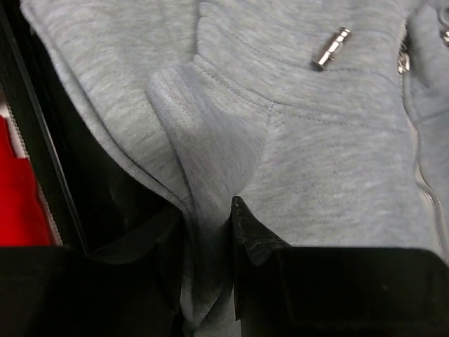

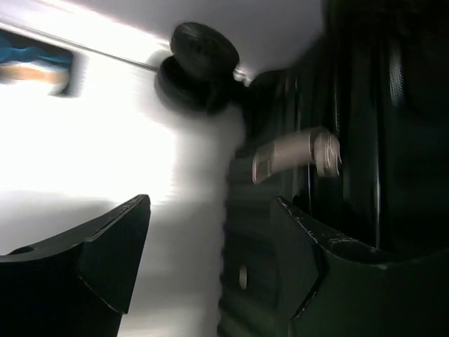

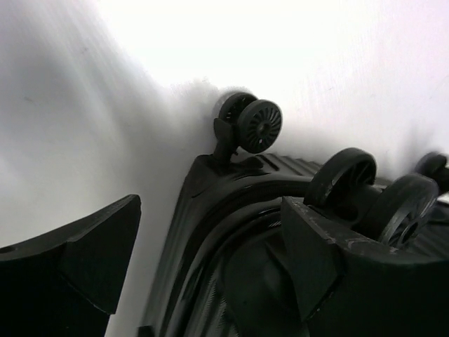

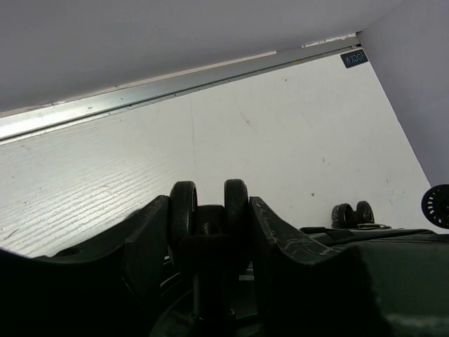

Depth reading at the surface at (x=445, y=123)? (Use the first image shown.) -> 0.180 m
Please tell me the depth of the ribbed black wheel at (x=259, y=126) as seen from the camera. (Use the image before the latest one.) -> 0.255 m
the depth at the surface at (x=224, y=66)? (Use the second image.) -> 0.205 m
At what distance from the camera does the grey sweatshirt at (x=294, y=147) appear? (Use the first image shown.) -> 0.161 m
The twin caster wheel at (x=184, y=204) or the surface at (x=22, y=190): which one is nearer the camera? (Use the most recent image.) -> The twin caster wheel at (x=184, y=204)
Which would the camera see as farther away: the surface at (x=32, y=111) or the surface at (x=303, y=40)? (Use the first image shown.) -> The surface at (x=303, y=40)
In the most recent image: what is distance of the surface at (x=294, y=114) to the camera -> 0.472 m
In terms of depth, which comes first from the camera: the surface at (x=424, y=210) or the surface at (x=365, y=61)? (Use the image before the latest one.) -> The surface at (x=424, y=210)
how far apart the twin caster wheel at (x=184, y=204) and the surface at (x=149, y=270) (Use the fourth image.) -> 0.036 m
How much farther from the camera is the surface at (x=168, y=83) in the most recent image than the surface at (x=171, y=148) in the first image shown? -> 0.237 m
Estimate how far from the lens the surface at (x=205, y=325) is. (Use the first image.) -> 0.120 m
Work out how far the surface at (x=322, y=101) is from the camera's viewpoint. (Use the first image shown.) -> 0.164 m
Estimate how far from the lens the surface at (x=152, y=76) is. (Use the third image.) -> 0.249 m
